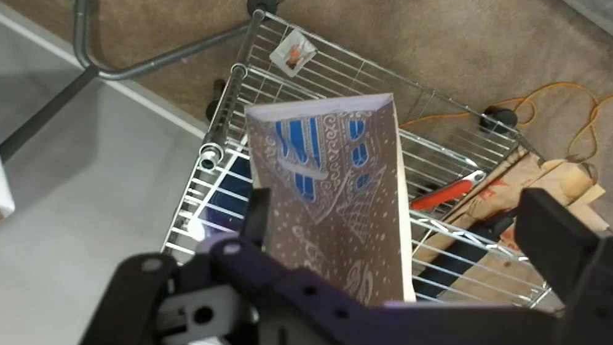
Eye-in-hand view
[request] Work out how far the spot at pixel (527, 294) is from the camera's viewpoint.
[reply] Approx. 108.0 cm.
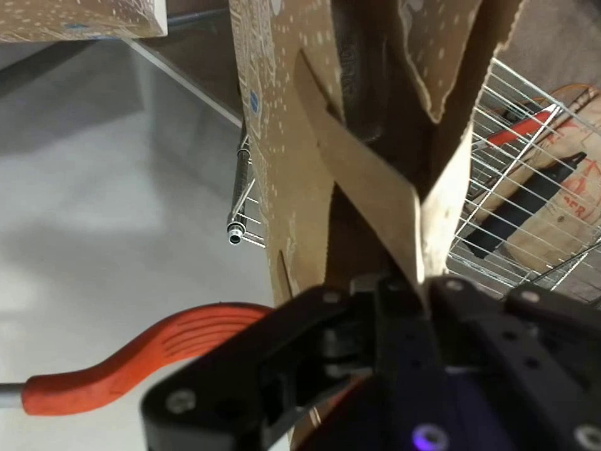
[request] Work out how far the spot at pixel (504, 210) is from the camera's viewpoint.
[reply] Approx. 103.9 cm.
